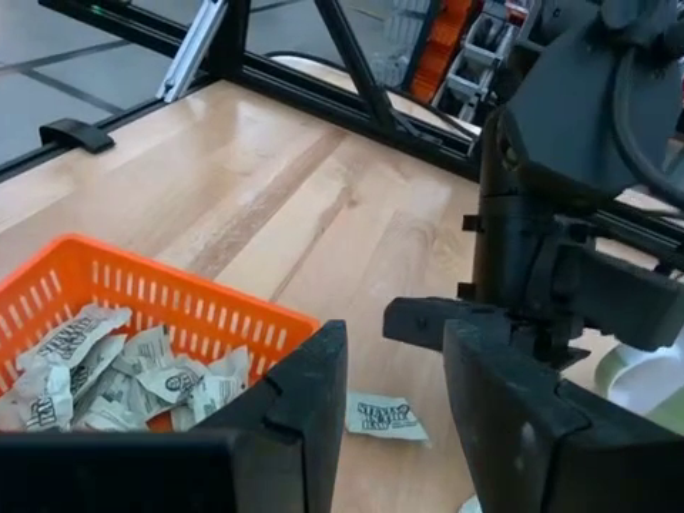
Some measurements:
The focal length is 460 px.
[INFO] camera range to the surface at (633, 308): 20.7 centimetres
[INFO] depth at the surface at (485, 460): 8.1 centimetres
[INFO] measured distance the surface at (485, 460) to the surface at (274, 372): 4.1 centimetres
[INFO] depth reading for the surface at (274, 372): 7.7 centimetres
